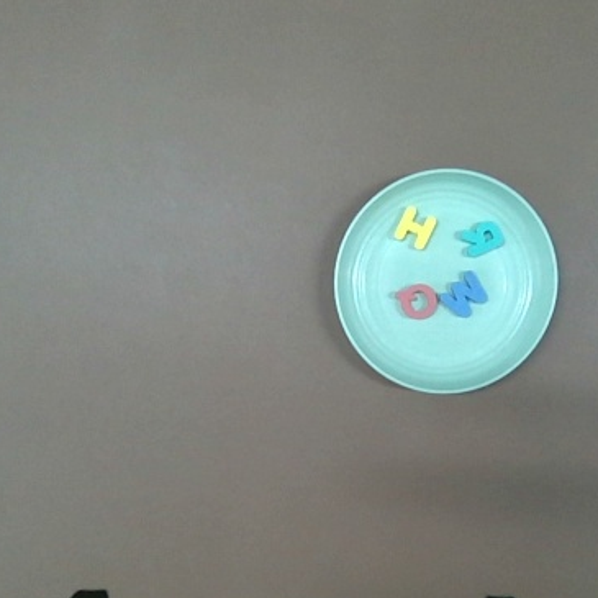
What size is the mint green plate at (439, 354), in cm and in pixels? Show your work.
Actual span ~ 19.9 cm
Opposite edges: (445, 169), (445, 392)
Apparent span = 392 - 169 = 223 px
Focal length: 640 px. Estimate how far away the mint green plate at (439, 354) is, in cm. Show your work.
Depth = focal length * actual span / apparent span = 640 * 19.9 / 223 = 57.1 cm
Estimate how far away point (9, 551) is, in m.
0.635
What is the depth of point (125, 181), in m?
0.585
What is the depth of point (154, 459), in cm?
62.0
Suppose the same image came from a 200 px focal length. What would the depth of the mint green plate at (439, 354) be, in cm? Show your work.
Depth = focal length * actual span / apparent span = 200 * 19.9 / 223 = 17.8 cm
